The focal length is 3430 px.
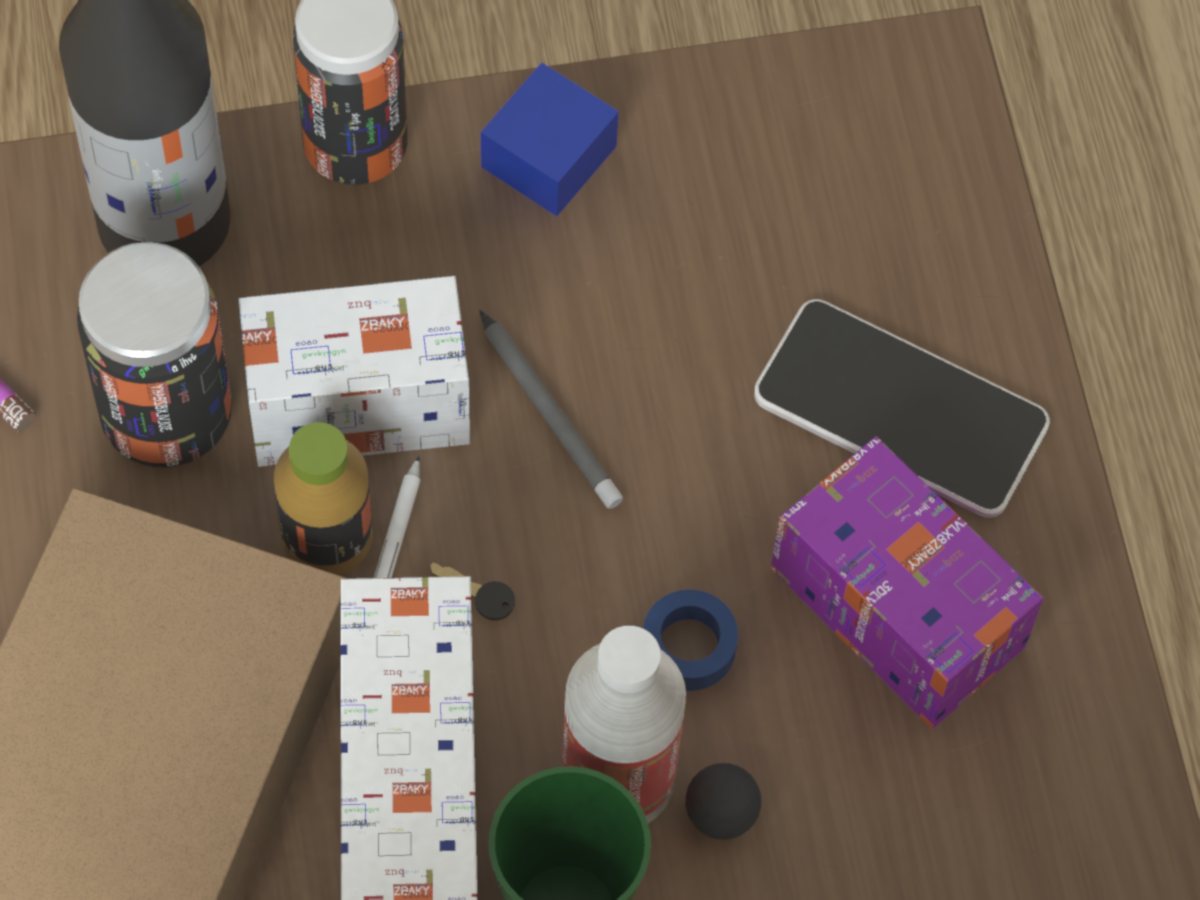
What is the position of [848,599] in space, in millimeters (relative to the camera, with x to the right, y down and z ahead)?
(131, 79, 1800)

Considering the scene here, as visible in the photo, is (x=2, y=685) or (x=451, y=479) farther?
(x=451, y=479)

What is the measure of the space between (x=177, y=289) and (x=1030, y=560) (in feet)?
1.593

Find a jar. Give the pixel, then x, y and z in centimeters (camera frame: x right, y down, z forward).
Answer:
[154, 354], at (-22.9, -4.9, 176.0)

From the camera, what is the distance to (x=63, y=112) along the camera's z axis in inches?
119.94

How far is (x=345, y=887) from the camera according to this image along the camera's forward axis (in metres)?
1.636

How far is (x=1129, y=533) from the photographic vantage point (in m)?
2.898

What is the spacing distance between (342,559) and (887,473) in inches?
11.62

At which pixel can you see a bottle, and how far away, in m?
[323, 500], 1.779 m

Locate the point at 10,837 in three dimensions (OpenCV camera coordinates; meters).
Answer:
(-0.294, 0.194, 1.711)

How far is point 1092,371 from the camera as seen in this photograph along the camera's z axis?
2.963 m

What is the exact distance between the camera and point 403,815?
1652 mm

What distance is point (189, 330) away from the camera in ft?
5.792

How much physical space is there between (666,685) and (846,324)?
32.1 cm

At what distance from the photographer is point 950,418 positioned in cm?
189.7

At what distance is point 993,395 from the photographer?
1.904m

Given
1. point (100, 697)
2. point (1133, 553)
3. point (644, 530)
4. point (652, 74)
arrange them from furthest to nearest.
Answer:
point (1133, 553) > point (652, 74) > point (644, 530) > point (100, 697)

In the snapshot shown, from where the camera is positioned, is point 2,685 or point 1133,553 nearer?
point 2,685

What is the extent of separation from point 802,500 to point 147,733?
1.189 ft
